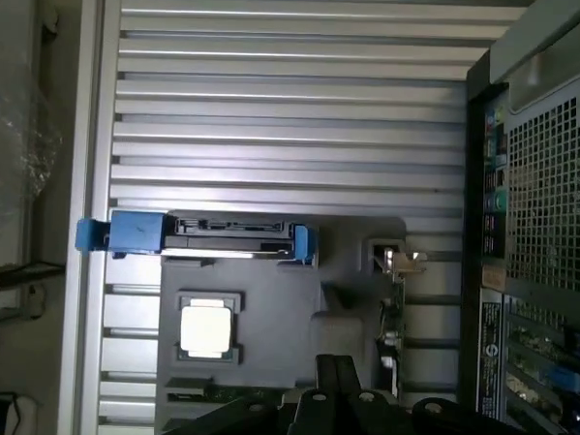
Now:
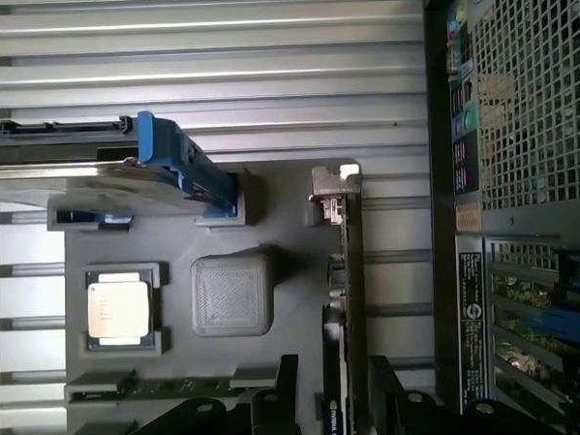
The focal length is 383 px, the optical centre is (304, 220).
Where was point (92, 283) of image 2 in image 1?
[185, 306]
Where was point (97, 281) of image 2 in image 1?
[189, 304]
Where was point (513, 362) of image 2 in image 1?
[521, 394]
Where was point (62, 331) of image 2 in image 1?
[155, 342]
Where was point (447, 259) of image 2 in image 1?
[473, 306]
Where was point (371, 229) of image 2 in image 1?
[411, 275]
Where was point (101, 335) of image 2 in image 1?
[190, 349]
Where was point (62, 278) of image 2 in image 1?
[156, 298]
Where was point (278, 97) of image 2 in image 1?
[341, 161]
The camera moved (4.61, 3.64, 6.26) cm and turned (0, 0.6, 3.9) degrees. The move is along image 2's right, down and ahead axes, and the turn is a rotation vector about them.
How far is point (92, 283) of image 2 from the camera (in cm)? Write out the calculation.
In image 1: (185, 306)
Lens distortion: small
Corrected for the turn = (185, 306) rotated by (0, -0.6, -3.9) degrees = (187, 314)
Disparity in x = 187 - 92 = 95 px
Pixels from centre = 187 - 304 = -117 px
Depth = (focal length * move right - pixels from centre * move ahead) / disparity = (383 * 4.61 - (-117) * 6.26) / 95 = (1765.63 - (-732.42)) / 95 = 2498.05 / 95 = 26.3 cm
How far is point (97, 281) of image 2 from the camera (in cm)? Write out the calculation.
In image 1: (189, 304)
Lens distortion: small
Corrected for the turn = (189, 304) rotated by (0, -0.6, -3.9) degrees = (191, 312)
Disparity in x = 191 - 97 = 94 px
Pixels from centre = 191 - 304 = -113 px
Depth = (focal length * move right - pixels from centre * move ahead) / disparity = (383 * 4.61 - (-113) * 6.26) / 94 = (1765.63 - (-707.38)) / 94 = 2473.01 / 94 = 26.3 cm
